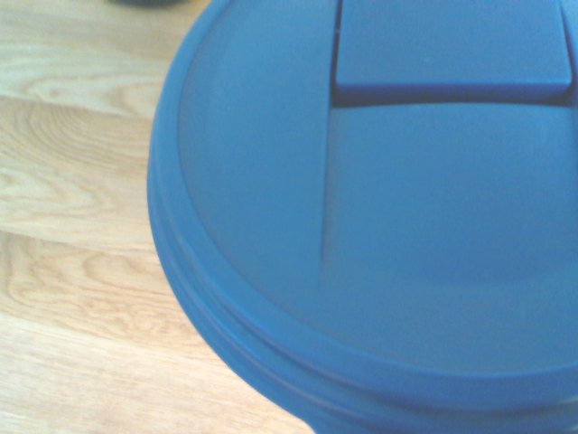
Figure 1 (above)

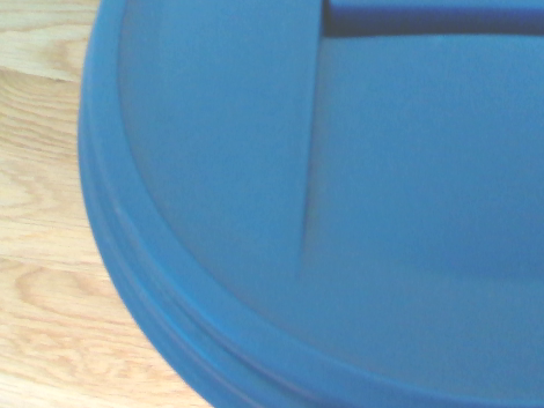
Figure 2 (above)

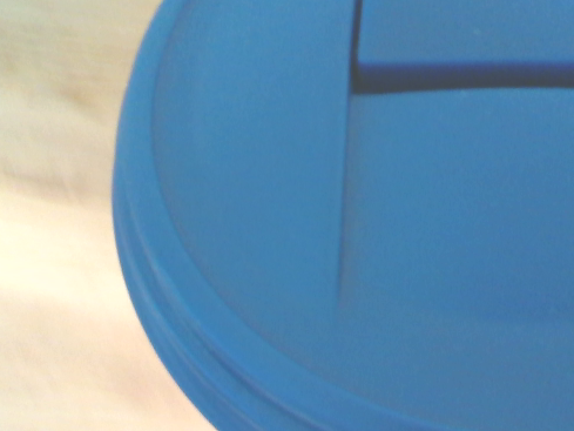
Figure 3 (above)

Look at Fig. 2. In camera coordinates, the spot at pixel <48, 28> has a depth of 38.0 centimetres.
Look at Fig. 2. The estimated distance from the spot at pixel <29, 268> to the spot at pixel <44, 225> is 2.1 centimetres.
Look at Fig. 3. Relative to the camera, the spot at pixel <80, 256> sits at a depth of 37.6 centimetres.
